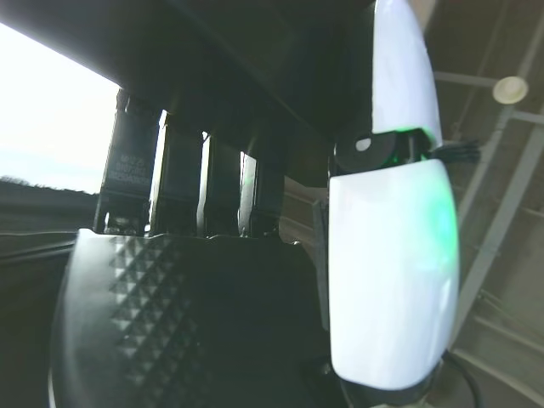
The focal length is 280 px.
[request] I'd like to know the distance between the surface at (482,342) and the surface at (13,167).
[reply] 288.4cm
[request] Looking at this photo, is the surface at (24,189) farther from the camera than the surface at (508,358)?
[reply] nope
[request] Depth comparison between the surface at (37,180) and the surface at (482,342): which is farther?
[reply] the surface at (482,342)
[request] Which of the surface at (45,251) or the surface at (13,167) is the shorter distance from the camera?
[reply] the surface at (13,167)
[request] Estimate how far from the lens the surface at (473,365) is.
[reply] 223.6cm
